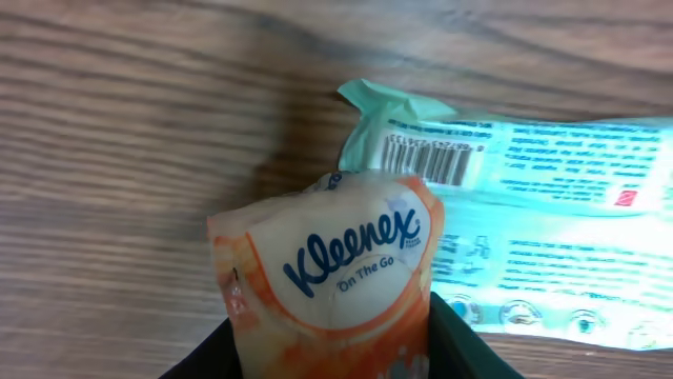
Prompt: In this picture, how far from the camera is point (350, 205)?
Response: Roughly 2.7 inches.

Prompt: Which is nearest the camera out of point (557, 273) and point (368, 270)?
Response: Going with point (368, 270).

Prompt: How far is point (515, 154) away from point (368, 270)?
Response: 2.8 inches

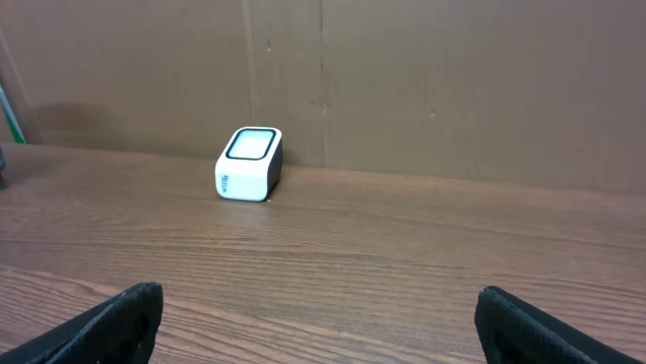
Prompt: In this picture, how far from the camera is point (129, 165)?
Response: Roughly 27.2 inches.

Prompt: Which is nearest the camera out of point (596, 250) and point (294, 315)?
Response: Going with point (294, 315).

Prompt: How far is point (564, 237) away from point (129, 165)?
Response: 30.6 inches

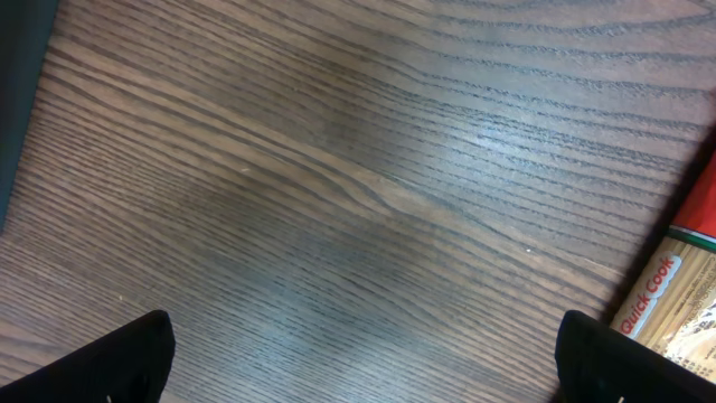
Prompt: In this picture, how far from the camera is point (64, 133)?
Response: Roughly 7.3 inches.

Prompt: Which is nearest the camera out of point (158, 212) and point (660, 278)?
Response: Going with point (660, 278).

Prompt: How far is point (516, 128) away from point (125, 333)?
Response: 6.6 inches

